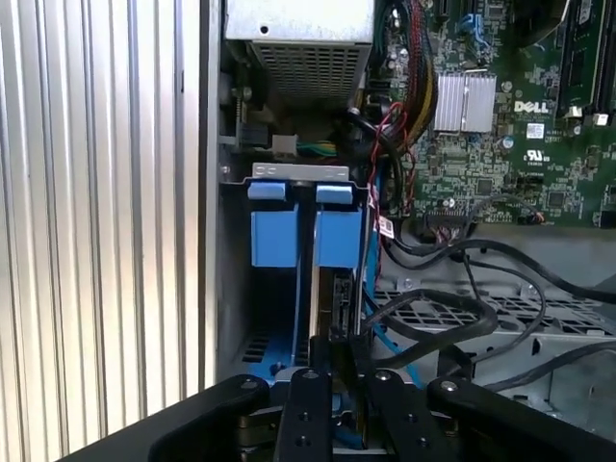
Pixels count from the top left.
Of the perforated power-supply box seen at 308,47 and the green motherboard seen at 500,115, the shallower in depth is the perforated power-supply box.
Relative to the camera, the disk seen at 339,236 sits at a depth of 0.178 metres.
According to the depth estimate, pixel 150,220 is 0.337 metres from the camera.
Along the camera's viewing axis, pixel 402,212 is 0.306 metres out.
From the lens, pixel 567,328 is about 0.247 metres away.
